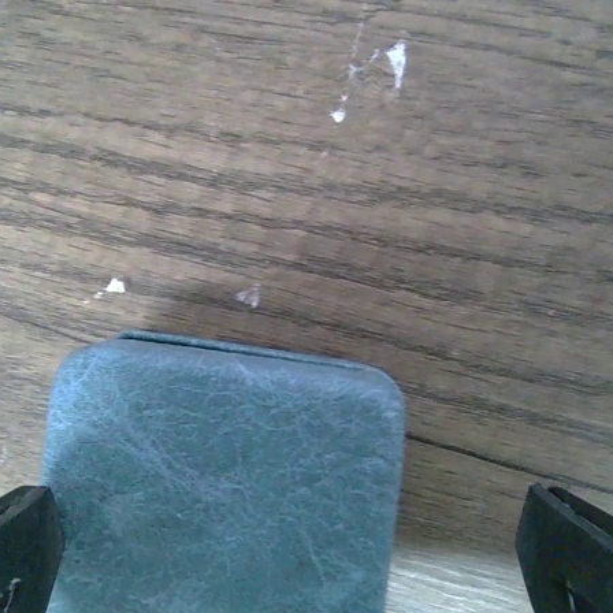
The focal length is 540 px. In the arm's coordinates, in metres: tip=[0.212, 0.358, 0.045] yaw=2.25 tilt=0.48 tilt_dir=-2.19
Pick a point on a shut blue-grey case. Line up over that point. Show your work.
Shut blue-grey case: pixel (222, 465)
Where the gripper would land: (289, 521)
Gap right in the picture ≈ -0.012 m
Gap up in the picture ≈ 0.009 m
Picture right, in the arm's axes = (cos(yaw), sin(yaw)) = (cos(2.25), sin(2.25)) = (-0.628, 0.778)
Picture up, in the arm's axes = (-sin(yaw), cos(yaw)) = (-0.778, -0.628)
Move = gap right × picture right + gap up × picture up = -0.012 × (-0.628, 0.778) + 0.009 × (-0.778, -0.628) = (0.001, -0.015) m
Goal = tip + move = (0.212, 0.358) + (0.001, -0.015) = (0.213, 0.343) m
Length of the move = √(0.001² + (-0.015)²) = 0.015 m
Lined up before moving (within 0.02 m)? 0.015 < 0.02, so yes
